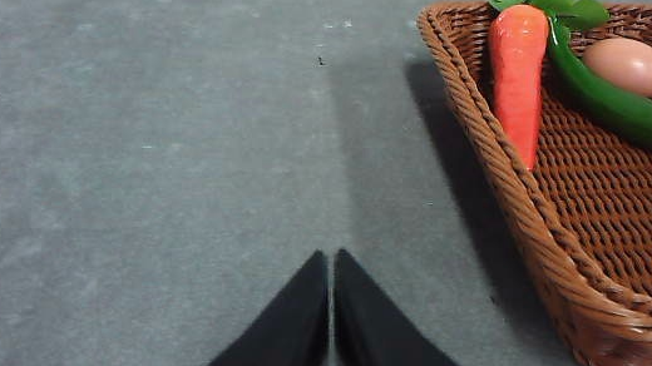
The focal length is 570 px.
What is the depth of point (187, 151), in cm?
36.0
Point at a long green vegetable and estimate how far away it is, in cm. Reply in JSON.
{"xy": [642, 119], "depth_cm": 34.8}
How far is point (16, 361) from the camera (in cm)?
23.3
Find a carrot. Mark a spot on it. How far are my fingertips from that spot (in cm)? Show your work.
Where the fingertips would meet: pixel (336, 265), depth: about 12.3 cm
Carrot: pixel (522, 78), depth: about 35.1 cm
Ahead = object depth - fingertip depth = 35.1 - 12.3 = 22.8 cm
Right of the fingertips: about 11.6 cm
Down from the fingertips: about -6.1 cm
Distance = sqrt(ahead^2 + right^2 + down^2) = sqrt(22.8^2 + 11.6^2 + (-6.1)^2) = 26.3 cm
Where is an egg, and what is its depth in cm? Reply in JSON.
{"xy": [626, 67], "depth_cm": 38.8}
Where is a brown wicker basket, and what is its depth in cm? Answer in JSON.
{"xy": [623, 255], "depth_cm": 27.8}
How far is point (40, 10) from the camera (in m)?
0.546
